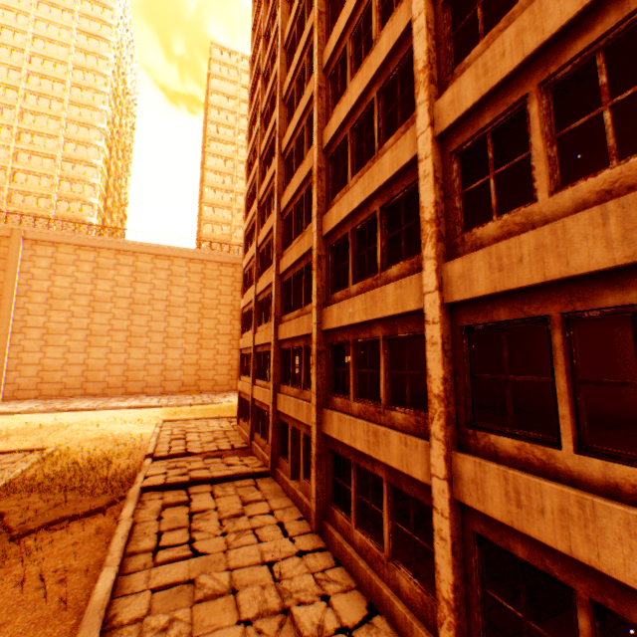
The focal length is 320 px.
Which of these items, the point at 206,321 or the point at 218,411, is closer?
the point at 218,411

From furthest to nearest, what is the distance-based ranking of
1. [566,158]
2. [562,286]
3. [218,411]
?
[218,411], [566,158], [562,286]

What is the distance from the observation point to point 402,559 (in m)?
7.21

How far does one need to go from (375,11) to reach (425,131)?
509cm

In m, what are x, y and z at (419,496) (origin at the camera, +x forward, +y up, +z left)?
(5.71, -3.19, -1.81)

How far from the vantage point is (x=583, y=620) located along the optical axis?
11.0 feet

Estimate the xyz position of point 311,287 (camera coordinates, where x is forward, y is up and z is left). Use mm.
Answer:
(18125, 1784, 425)

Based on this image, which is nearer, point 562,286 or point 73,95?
point 562,286

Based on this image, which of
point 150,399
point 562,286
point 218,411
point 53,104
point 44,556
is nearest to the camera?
point 562,286

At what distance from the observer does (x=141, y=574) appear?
23.8 ft

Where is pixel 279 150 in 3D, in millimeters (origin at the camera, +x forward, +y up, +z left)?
(15609, 8219, 1927)

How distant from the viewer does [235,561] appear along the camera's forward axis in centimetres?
768

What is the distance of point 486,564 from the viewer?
7047mm

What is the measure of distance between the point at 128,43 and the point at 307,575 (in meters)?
87.0

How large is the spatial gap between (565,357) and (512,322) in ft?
2.64

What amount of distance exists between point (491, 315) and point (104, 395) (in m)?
42.6

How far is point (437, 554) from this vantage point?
5.00 meters

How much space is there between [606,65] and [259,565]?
11433mm

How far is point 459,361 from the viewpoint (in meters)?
5.06

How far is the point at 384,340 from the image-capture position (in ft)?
23.1

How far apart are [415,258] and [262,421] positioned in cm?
1352

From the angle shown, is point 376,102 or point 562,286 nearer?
point 562,286

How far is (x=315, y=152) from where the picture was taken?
10781 mm
